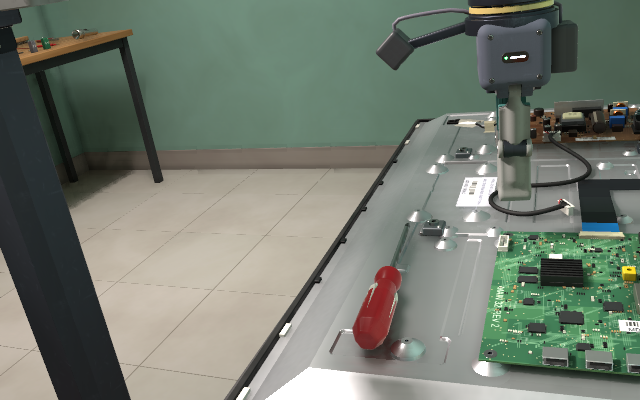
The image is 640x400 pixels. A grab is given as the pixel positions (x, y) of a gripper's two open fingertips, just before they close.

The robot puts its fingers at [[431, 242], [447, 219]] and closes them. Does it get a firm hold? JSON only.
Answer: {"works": true}

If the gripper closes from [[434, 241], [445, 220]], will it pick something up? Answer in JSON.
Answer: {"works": true}

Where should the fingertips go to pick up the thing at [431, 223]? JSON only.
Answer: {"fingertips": [[423, 245], [451, 217]]}

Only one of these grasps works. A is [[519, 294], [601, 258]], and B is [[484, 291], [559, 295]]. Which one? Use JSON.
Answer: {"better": "A", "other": "misses"}

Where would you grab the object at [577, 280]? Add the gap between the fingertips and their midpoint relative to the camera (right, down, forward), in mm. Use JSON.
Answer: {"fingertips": [[525, 273], [599, 276]], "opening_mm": 53, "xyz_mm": [186, 58, 472]}

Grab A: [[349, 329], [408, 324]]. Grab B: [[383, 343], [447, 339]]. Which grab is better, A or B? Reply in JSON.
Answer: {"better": "A", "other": "finger_hits_object"}

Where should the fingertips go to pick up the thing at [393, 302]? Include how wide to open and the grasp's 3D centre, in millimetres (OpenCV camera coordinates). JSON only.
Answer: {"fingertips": [[355, 312], [410, 316]], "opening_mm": 44, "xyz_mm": [48, 87, 468]}

